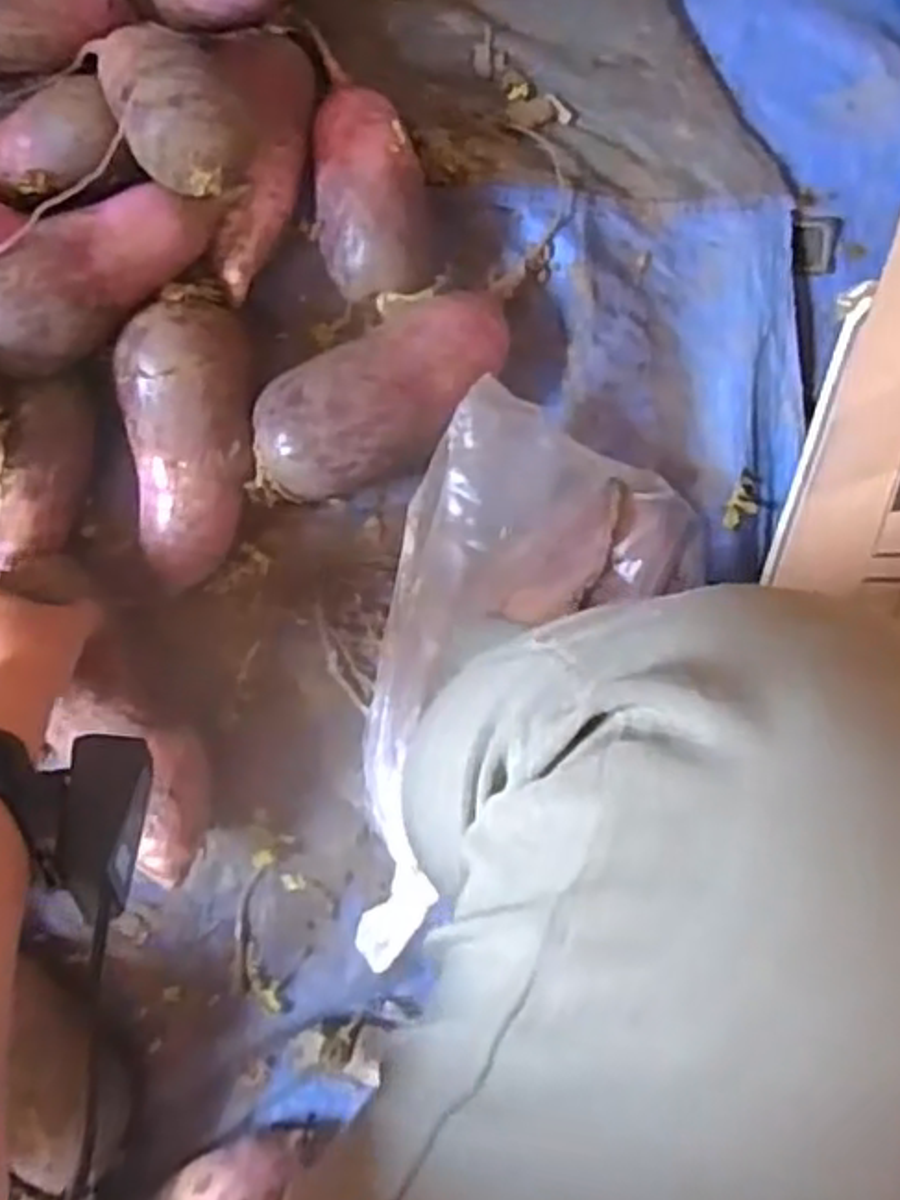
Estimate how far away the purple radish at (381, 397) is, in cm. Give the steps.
Opposite edges: (256, 482), (507, 322)
Physical size ≈ 17.2 cm
Size in pixels = √((507 − 256)² + (482 − 322)²) = 298 px
Focal length ≈ 1080 px
Distance = focal length × physical size / size in pixels = 1080 × 17.2 / 298 = 62.3 cm
